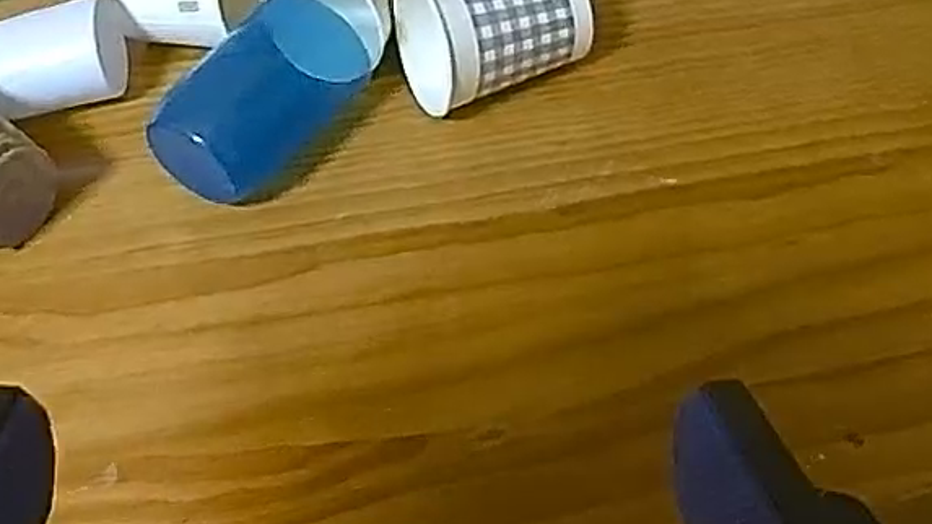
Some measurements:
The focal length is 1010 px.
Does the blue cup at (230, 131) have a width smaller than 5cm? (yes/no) no
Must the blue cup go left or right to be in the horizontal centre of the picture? right
